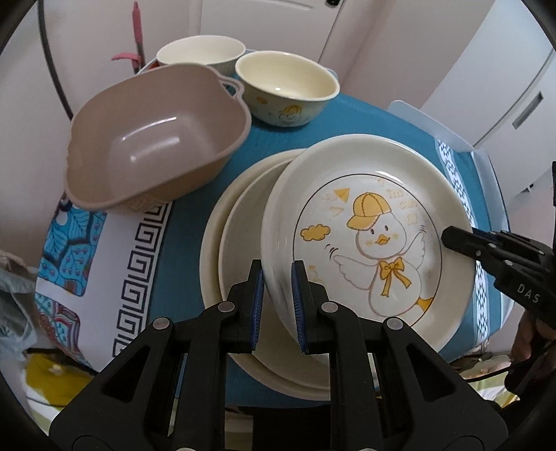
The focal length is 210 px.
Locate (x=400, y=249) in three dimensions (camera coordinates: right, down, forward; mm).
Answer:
(111, 22, 167)

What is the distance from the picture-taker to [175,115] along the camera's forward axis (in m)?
0.21

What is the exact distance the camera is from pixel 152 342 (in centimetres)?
5.6

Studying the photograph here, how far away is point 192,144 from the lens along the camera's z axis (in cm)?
21.1

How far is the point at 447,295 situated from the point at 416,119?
1.208 feet

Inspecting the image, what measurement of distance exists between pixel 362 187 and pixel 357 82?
3.448 feet

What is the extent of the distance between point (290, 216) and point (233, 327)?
0.10 m

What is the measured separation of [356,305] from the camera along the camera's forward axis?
0.15 meters

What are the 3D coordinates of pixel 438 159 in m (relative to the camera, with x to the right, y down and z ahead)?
(0.338, -0.135, 0.335)

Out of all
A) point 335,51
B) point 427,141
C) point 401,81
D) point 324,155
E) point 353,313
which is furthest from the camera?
point 335,51

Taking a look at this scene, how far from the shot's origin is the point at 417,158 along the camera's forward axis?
0.520 ft

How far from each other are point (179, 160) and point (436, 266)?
0.28 m

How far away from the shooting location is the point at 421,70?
41.6 centimetres

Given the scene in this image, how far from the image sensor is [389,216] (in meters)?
0.17

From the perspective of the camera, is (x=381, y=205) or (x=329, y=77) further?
(x=329, y=77)

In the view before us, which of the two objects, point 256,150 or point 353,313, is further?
point 256,150

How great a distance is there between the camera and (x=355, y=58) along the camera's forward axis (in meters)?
0.85
